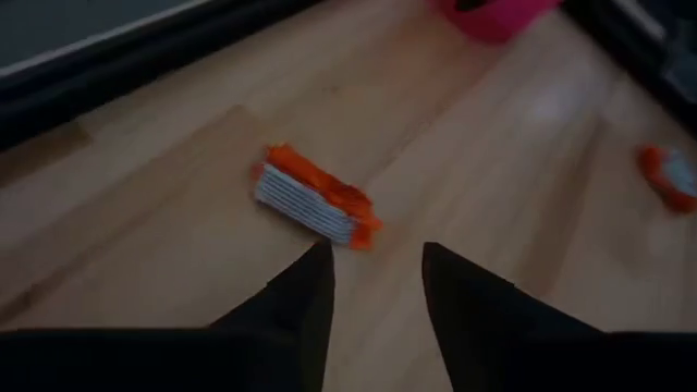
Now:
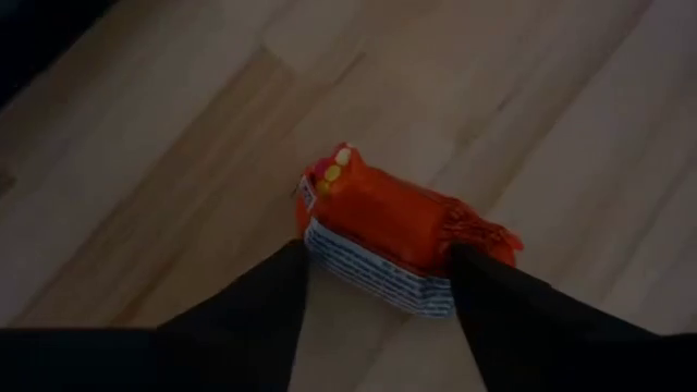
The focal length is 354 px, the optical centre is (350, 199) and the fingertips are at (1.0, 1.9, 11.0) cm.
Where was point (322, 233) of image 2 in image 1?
[271, 171]
